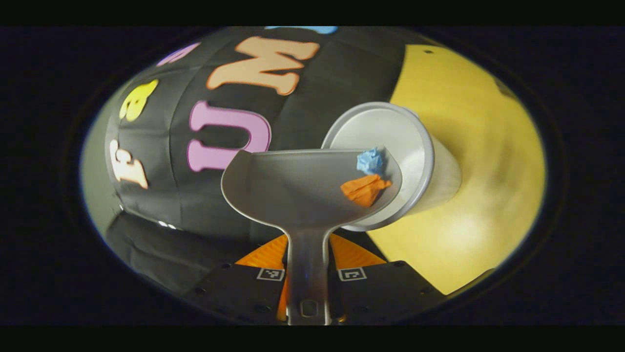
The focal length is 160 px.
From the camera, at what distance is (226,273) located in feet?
0.20

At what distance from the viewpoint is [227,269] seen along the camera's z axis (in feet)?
0.21

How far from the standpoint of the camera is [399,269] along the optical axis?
0.06 meters

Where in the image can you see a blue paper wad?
[369, 160]

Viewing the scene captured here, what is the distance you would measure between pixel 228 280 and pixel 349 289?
2.42 inches

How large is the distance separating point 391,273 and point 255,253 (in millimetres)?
92

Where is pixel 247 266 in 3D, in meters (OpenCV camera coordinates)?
(-0.038, 0.059, 0.070)

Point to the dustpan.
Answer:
[303, 187]

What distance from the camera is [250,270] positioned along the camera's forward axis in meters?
0.07

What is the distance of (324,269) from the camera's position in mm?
84

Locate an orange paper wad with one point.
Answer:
(365, 189)

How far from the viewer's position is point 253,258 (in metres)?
0.09

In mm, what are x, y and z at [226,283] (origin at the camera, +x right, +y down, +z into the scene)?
(-44, 61, 51)

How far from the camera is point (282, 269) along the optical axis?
0.07 m

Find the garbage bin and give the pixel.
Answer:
(391, 146)

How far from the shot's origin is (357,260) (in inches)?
3.43
